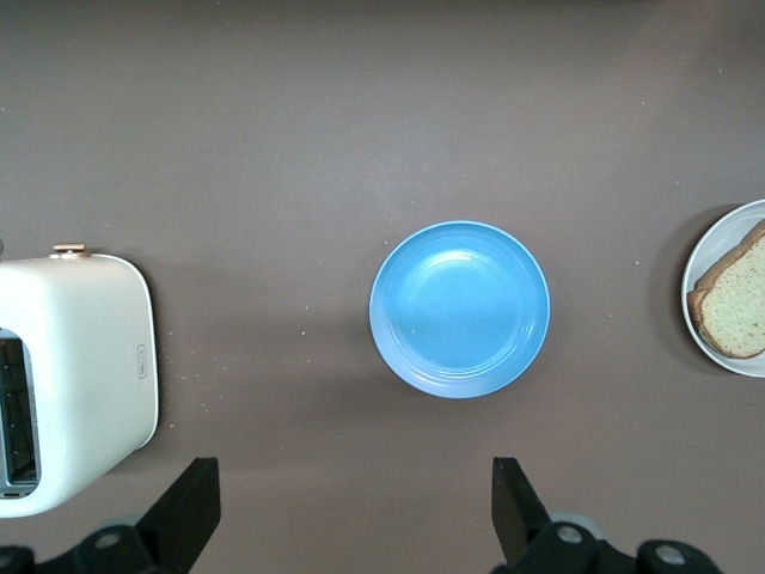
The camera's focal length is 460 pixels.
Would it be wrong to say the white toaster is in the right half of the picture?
yes
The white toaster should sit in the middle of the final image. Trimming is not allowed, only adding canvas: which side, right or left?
left
